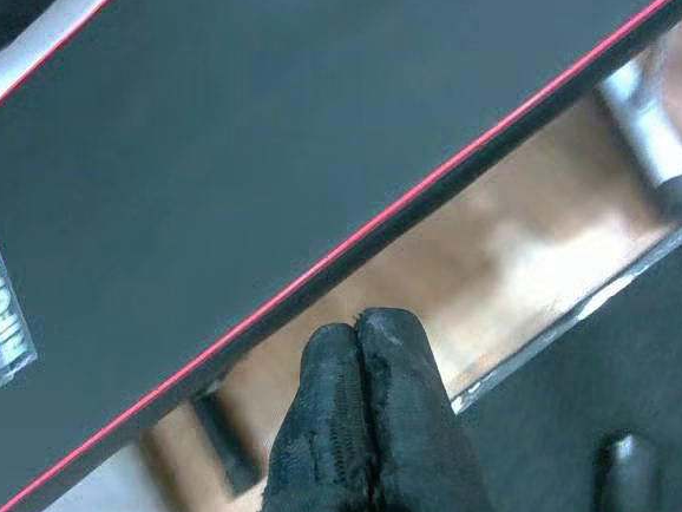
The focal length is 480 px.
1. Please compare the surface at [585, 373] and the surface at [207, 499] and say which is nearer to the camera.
The surface at [585, 373].
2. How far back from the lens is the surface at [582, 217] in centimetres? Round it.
79 cm.
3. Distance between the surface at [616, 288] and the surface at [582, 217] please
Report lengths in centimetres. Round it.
13 cm.
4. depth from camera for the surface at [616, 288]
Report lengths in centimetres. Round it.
74 cm.
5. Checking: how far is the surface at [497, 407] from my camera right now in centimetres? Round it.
74 cm.
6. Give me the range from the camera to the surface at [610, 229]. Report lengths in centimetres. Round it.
78 cm.
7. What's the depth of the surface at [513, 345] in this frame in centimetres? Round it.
77 cm.
